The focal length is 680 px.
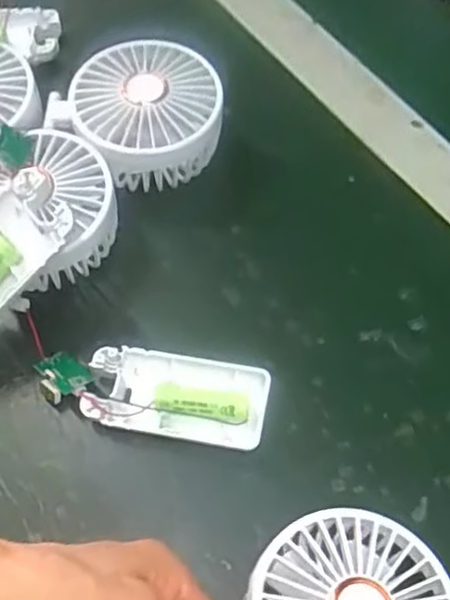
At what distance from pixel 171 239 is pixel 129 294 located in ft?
0.146

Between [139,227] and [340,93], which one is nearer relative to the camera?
[139,227]

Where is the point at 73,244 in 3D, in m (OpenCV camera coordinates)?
(-0.080, -0.027, 0.361)

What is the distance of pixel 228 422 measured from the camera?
1.111 ft

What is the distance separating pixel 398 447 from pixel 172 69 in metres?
0.250

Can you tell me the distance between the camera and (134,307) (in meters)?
0.388

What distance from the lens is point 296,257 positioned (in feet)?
1.323

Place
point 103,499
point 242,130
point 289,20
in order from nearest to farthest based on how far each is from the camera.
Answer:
point 103,499, point 242,130, point 289,20

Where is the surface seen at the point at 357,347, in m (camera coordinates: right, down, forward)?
(0.072, 0.028, 0.376)

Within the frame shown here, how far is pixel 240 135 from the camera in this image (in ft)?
1.457

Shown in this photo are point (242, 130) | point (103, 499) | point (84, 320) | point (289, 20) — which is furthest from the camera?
point (289, 20)

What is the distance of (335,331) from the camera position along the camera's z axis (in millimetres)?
381

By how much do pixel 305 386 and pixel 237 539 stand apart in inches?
3.58

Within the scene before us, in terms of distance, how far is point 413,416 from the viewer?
354mm

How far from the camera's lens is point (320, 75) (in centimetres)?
47.8

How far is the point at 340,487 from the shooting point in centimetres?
33.0

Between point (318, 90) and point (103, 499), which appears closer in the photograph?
point (103, 499)

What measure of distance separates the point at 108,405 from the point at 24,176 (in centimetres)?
12.0

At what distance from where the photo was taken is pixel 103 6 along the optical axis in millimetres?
524

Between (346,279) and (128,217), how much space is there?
0.135m

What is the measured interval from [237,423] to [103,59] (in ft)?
0.765

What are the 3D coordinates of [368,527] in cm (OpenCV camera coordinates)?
(6.2, 9.8, 28.5)
